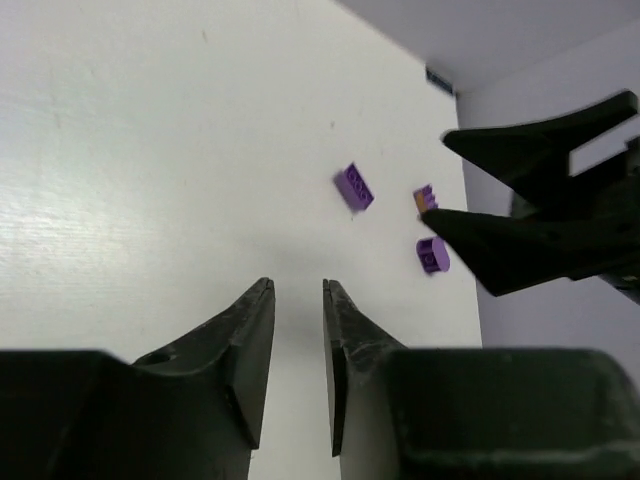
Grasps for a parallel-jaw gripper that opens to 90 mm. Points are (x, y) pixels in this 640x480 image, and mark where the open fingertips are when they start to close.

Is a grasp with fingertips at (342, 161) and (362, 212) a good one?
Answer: Yes

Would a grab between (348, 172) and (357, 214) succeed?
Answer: No

